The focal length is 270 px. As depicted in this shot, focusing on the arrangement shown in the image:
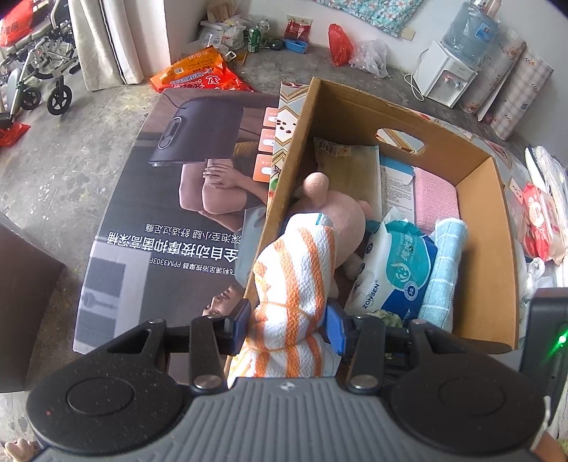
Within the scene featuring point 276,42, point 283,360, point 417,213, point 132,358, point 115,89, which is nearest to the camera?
point 132,358

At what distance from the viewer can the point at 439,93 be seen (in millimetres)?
1277

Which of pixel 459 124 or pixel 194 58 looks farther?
pixel 459 124

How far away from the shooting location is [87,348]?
25.4 centimetres

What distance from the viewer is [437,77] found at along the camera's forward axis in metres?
1.164

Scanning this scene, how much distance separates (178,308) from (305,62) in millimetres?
1451

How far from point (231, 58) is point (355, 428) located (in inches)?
59.23

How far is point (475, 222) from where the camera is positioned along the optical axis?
0.299m

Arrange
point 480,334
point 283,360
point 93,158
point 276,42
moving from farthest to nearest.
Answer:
point 276,42, point 93,158, point 480,334, point 283,360

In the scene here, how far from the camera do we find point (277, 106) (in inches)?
18.04

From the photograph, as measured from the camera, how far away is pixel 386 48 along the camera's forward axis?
1.254 metres

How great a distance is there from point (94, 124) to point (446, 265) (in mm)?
1332

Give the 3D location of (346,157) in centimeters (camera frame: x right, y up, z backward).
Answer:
(8.0, 11.3, -33.6)

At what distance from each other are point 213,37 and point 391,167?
134.8 centimetres

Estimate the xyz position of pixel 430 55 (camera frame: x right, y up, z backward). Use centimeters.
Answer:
(89.9, 117.2, -116.2)

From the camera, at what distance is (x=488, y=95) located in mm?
1187

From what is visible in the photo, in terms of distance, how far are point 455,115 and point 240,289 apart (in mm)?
1758

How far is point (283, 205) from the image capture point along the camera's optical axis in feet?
0.655

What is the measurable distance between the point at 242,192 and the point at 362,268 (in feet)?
0.677

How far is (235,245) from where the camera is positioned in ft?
1.135

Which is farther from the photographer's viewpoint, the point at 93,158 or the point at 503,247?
the point at 93,158

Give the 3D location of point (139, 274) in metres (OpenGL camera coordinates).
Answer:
(-0.195, -0.043, -0.311)

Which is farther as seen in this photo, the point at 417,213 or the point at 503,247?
the point at 417,213
